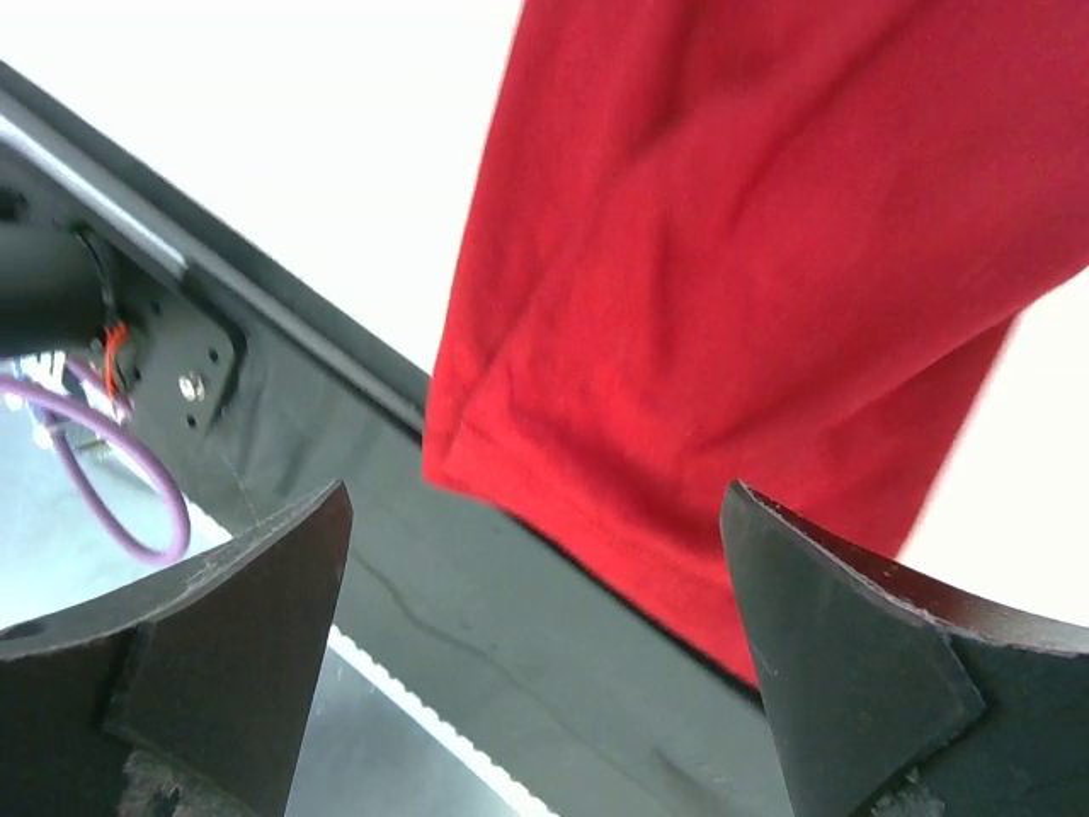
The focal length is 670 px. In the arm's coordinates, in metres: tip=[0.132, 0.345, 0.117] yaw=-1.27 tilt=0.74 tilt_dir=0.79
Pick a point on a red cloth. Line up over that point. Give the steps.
Red cloth: at (766, 228)
Going straight down, the gripper lands at: (646, 408)
Offset right in the picture ≈ 0.038 m
Offset up in the picture ≈ 0.062 m
Picture right, in the arm's axes = (cos(yaw), sin(yaw)) = (cos(-1.27), sin(-1.27)) = (0.296, -0.955)
Picture up, in the arm's axes = (-sin(yaw), cos(yaw)) = (0.955, 0.296)
Move = offset right × picture right + offset up × picture up = 0.038 × (0.296, -0.955) + 0.062 × (0.955, 0.296) = (0.070, -0.018) m
Goal = tip + move = (0.132, 0.345) + (0.070, -0.018) = (0.202, 0.327) m
Distance to move = √(0.070² + (-0.018)²) = 0.072 m
Lined up before moving (within 0.02 m)? 0.072 ≥ 0.02, so no
